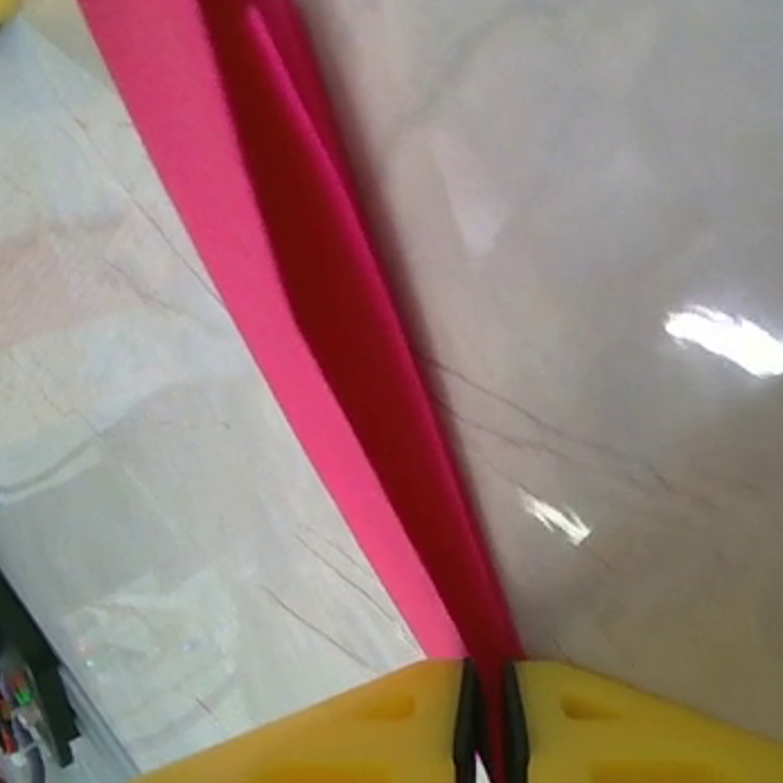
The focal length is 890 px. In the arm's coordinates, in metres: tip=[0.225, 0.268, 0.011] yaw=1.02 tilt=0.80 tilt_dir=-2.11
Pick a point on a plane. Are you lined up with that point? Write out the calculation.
Plane: pixel (335, 298)
Where the gripper would land if lowered straight down: (493, 705)
Gap right in the picture ≈ -0.021 m
Gap up in the picture ≈ 0.040 m
Picture right, in the arm's axes = (cos(yaw), sin(yaw)) = (cos(1.02), sin(1.02)) = (0.523, 0.852)
Picture up, in the arm's axes = (-sin(yaw), cos(yaw)) = (-0.852, 0.523)
Move = gap right × picture right + gap up × picture up = -0.021 × (0.523, 0.852) + 0.040 × (-0.852, 0.523) = (-0.045, 0.003) m
Target = tip + move = (0.225, 0.268) + (-0.045, 0.003) = (0.180, 0.271) m
Distance to move = √((-0.045)² + 0.003²) = 0.045 m
Lined up (within 0.02 m)? 0.045 ≥ 0.02, so no
